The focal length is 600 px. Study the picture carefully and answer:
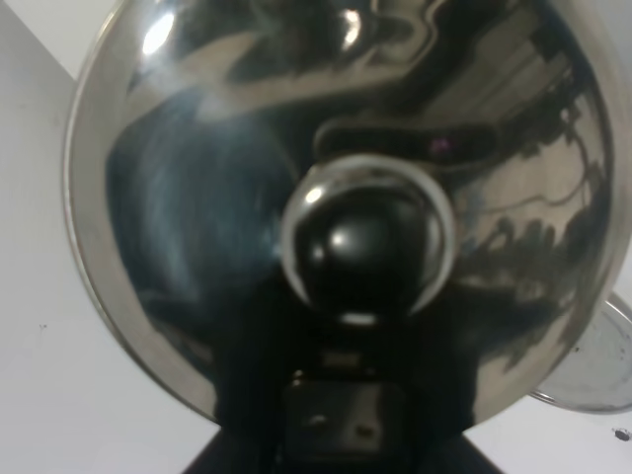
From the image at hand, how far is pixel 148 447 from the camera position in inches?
17.76

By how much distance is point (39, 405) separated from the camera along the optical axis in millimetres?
440

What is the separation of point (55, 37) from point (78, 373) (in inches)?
9.35

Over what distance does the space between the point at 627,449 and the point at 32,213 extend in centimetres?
43.3

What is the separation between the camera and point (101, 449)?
441 millimetres

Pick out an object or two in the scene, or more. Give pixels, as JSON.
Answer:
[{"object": "stainless steel teapot", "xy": [336, 197]}]

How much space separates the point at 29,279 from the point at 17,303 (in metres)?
0.02

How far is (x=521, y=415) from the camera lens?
0.37 m

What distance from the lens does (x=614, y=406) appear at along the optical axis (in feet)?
0.99

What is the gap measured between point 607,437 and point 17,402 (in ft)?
1.28

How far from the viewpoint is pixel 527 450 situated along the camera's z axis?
0.40 metres

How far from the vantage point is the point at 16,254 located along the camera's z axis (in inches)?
18.22

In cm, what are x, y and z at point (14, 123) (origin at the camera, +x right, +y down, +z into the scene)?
(-23.2, -8.5, 46.8)

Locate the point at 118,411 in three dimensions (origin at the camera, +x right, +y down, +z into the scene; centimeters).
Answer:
(-14.6, 13.2, 45.0)

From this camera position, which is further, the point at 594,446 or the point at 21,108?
the point at 21,108

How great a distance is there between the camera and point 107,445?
0.44m
